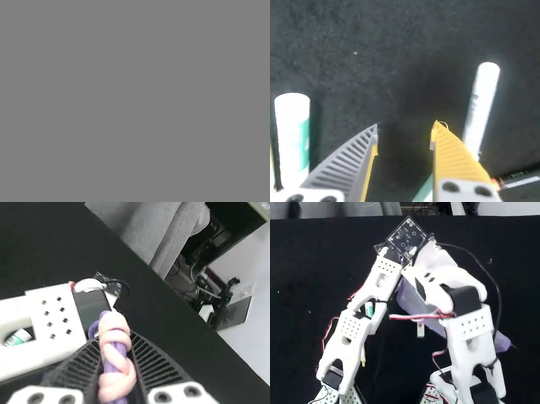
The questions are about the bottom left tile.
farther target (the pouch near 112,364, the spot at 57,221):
The spot at 57,221
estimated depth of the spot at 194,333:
0.445 meters
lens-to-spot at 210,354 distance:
0.440 meters
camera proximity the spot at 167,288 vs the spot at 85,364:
The spot at 85,364
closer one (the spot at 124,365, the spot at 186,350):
The spot at 124,365
